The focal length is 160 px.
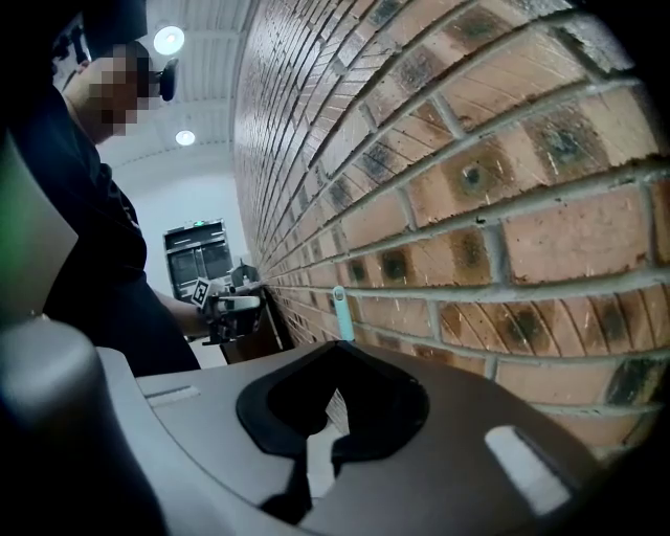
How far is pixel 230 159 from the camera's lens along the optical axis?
4055mm

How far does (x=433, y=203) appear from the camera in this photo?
0.121 m

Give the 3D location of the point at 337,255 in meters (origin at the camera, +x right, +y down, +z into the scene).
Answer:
(0.001, -0.017, 0.274)

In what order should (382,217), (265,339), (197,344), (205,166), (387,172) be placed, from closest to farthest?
(387,172), (382,217), (265,339), (197,344), (205,166)

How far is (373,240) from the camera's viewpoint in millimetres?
195

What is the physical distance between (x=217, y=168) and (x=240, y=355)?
572.1 cm

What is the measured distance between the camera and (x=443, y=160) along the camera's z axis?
0.333 feet

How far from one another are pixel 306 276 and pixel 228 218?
16.214 ft

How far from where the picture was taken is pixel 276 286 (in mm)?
969

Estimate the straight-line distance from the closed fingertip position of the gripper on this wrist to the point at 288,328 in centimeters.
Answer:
103.9

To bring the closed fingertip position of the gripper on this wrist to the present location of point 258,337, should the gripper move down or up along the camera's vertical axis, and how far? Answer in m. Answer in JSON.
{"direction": "down", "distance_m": 0.436}

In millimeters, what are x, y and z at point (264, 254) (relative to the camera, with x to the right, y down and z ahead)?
(-544, -79, 1121)

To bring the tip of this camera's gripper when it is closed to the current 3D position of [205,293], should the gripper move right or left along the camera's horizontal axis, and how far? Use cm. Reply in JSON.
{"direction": "left", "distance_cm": 29.6}

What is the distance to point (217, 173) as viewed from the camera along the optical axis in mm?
3859

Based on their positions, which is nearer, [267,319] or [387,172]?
[387,172]

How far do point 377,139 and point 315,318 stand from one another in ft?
1.496

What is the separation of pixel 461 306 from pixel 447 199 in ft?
0.312

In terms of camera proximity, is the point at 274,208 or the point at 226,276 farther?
the point at 226,276

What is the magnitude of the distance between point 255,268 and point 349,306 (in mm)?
2380

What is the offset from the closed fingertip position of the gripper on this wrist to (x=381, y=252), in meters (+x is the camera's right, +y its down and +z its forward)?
(0.062, -0.069, 0.082)

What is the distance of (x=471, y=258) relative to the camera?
0.105m

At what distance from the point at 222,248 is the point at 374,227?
4997mm

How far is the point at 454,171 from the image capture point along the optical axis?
0.097 meters

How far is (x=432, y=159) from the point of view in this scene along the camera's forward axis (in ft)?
0.356

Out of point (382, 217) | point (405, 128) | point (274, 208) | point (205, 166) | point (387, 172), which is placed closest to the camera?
point (405, 128)

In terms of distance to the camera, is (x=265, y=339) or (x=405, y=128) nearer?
(x=405, y=128)

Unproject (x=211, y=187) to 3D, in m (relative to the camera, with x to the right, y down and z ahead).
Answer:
(-3.801, -2.363, 3.783)
